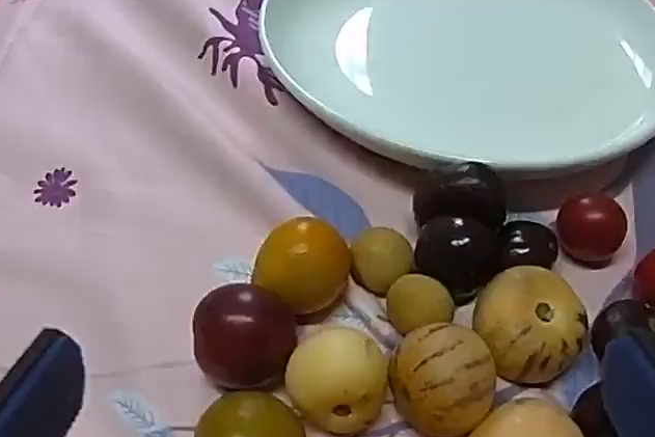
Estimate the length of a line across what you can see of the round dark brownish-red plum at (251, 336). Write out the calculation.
True size ≈ 3.8 cm
Edges: (193, 336), (297, 336)
Size in the image = 297 - 193 = 104 px
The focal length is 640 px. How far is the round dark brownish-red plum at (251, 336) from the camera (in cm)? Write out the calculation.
Distance = focal length × true size / size in the image = 640 × 3.8 / 104 = 23.4 cm
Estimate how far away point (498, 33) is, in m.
0.405
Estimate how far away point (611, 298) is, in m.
0.264
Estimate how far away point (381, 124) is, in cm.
33.9
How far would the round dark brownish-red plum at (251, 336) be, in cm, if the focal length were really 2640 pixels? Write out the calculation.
Distance = focal length × true size / size in the image = 2640 × 3.8 / 104 = 96.5 cm
